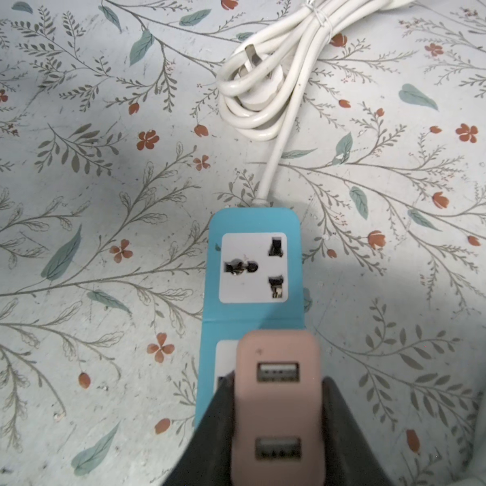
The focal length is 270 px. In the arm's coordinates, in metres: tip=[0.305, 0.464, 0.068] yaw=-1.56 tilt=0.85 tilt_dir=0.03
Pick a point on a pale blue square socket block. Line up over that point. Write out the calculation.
Pale blue square socket block: at (227, 319)
Where the gripper would land: (276, 392)
Gap right in the image: about -0.023 m
Gap up in the image: about 0.025 m
Image right, in the arm's axes = (cos(yaw), sin(yaw)) = (cos(-1.56), sin(-1.56)) = (0.011, -1.000)
Image up, in the arm's axes = (-sin(yaw), cos(yaw)) = (1.000, 0.011)
Move = gap right * image right + gap up * image up = -0.023 * (0.011, -1.000) + 0.025 * (1.000, 0.011) = (0.025, 0.023) m
Target = tip + move = (0.305, 0.464) + (0.025, 0.023) = (0.330, 0.487) m
Distance to move = sqrt(0.025^2 + 0.023^2) = 0.034 m
Lined up before the move (within 0.02 m)? 0.034 >= 0.02, so no
